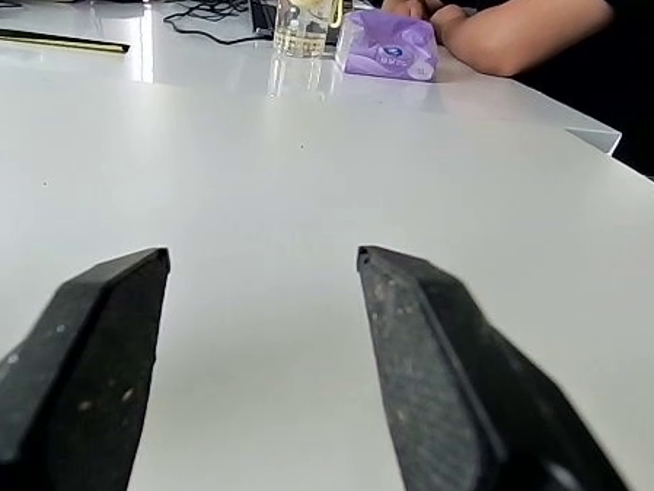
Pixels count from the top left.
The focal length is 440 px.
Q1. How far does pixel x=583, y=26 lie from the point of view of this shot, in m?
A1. 0.633m

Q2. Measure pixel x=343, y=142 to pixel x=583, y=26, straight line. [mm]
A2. 478mm

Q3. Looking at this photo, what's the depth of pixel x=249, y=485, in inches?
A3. 4.7in

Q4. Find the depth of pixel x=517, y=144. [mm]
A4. 425mm

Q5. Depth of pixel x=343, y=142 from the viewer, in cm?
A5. 35.9cm

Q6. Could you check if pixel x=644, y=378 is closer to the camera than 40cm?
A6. yes

